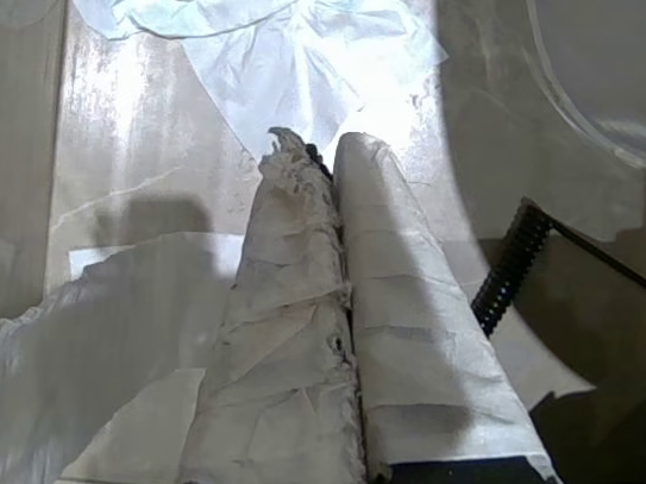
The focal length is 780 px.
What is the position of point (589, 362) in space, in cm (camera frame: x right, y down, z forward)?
(19.0, 8.6, 58.0)

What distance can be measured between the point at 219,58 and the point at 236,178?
85mm

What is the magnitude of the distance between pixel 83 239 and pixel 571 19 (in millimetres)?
363

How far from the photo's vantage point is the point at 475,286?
580 millimetres

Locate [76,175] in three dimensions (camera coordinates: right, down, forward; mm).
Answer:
(-175, -47, 538)

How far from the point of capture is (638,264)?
58.2cm

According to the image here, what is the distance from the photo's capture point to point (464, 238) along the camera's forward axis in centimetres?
56.7

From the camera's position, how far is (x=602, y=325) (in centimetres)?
57.8

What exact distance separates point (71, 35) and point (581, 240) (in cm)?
39.2

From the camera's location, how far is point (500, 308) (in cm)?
57.2

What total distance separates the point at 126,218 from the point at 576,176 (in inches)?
12.69

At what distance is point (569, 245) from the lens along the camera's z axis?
1.870 feet

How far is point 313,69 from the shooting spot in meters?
0.544

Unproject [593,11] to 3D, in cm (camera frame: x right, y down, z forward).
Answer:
(16.8, -14.5, 49.4)

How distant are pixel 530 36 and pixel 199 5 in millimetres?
234

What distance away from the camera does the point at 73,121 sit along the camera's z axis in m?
0.536

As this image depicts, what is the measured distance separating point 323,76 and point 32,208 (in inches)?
8.66

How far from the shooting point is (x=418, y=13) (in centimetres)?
54.8
